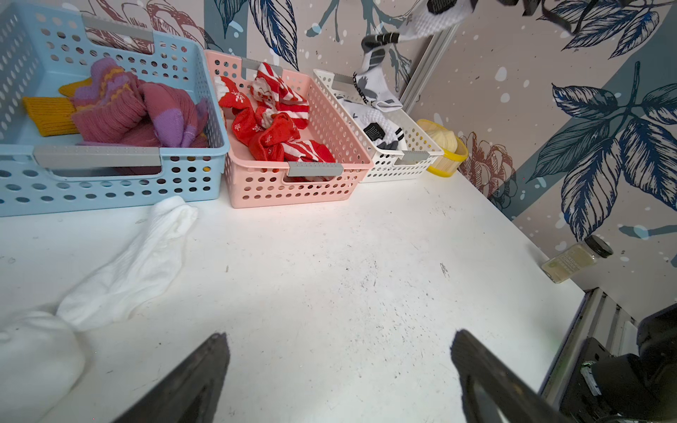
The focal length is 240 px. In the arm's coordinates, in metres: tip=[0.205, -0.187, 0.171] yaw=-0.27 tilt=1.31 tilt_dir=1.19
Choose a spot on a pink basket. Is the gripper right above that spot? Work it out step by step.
Pink basket: at (259, 185)
Spot straight below the gripper: (265, 414)
Offset right in the image ≈ -0.059 m
Offset up in the image ≈ 0.204 m
Image right, in the arm's axes = (cos(yaw), sin(yaw)) = (cos(-0.27), sin(-0.27)) = (0.964, -0.267)
Image up, in the arm's axes = (-sin(yaw), cos(yaw)) = (0.267, 0.964)
Move = offset right × image right + offset up × image up = -0.059 × (0.964, -0.267) + 0.204 × (0.267, 0.964) = (-0.002, 0.212) m
Target = tip + move = (0.205, -0.187) + (-0.002, 0.212) = (0.203, 0.025) m
Length of the move = √((-0.002)² + 0.212²) = 0.212 m
Lined up (within 0.02 m)? 0.212 ≥ 0.02, so no
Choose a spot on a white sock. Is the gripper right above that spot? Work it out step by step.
White sock: at (137, 276)
Spot straight below the gripper: (265, 414)
Offset right in the image ≈ -0.135 m
Offset up in the image ≈ 0.081 m
Image right, in the arm's axes = (cos(yaw), sin(yaw)) = (cos(-0.27), sin(-0.27)) = (0.964, -0.267)
Image up, in the arm's axes = (-sin(yaw), cos(yaw)) = (0.267, 0.964)
Move = offset right × image right + offset up × image up = -0.135 × (0.964, -0.267) + 0.081 × (0.267, 0.964) = (-0.109, 0.114) m
Target = tip + move = (0.205, -0.187) + (-0.109, 0.114) = (0.096, -0.073) m
Length of the move = √((-0.109)² + 0.114²) = 0.158 m
Lined up (within 0.02 m)? 0.158 ≥ 0.02, so no
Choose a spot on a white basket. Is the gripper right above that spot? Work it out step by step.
White basket: at (398, 165)
Spot straight below the gripper: (265, 414)
Offset right in the image ≈ 0.177 m
Offset up in the image ≈ 0.369 m
Image right, in the arm's axes = (cos(yaw), sin(yaw)) = (cos(-0.27), sin(-0.27)) = (0.964, -0.267)
Image up, in the arm's axes = (-sin(yaw), cos(yaw)) = (0.267, 0.964)
Move = offset right × image right + offset up × image up = 0.177 × (0.964, -0.267) + 0.369 × (0.267, 0.964) = (0.269, 0.308) m
Target = tip + move = (0.205, -0.187) + (0.269, 0.308) = (0.474, 0.121) m
Length of the move = √(0.269² + 0.308²) = 0.409 m
Lined up (within 0.02 m)? 0.409 ≥ 0.02, so no
